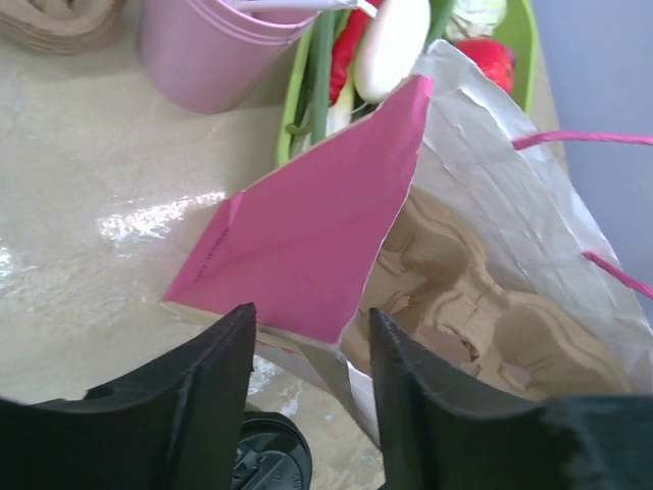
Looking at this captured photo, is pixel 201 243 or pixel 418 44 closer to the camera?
pixel 201 243

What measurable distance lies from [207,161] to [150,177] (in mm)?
51

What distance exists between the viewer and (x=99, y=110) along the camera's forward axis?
1.038 feet

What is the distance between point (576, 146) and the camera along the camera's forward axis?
26.08 inches

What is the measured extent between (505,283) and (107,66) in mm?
344

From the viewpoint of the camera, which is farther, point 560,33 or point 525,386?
point 560,33

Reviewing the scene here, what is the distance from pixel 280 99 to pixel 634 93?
53.3cm

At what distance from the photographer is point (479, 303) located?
0.225m

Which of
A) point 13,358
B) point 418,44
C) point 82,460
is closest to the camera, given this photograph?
point 82,460

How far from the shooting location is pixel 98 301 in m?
0.314

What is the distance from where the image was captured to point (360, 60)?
36.4 cm

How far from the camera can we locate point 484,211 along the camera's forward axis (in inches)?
8.98

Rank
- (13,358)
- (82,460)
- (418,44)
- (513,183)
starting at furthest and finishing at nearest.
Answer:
(418,44) → (13,358) → (513,183) → (82,460)

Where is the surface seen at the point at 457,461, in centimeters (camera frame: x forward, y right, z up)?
(5.4, 1.7, -2.9)

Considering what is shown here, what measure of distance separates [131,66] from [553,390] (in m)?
0.394

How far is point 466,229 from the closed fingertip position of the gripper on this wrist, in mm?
127

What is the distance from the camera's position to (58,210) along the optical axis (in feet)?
0.991

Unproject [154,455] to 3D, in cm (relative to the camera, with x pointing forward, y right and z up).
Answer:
(6.2, -2.8, -3.3)

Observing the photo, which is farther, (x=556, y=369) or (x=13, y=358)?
(x=13, y=358)

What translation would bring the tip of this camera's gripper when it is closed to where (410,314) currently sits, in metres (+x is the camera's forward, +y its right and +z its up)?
(0.082, 0.053, -0.014)

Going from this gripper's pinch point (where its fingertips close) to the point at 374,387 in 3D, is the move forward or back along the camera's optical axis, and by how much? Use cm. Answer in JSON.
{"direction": "back", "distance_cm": 2.3}

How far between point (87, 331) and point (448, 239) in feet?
0.922

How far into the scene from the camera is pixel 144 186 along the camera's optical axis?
0.332 metres

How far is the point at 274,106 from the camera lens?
391mm

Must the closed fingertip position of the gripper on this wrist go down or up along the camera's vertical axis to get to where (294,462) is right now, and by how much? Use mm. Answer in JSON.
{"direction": "down", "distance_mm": 121}

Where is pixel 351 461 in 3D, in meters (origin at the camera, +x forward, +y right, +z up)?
(0.428, 0.020, -0.231)

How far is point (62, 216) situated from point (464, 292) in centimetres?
29.7
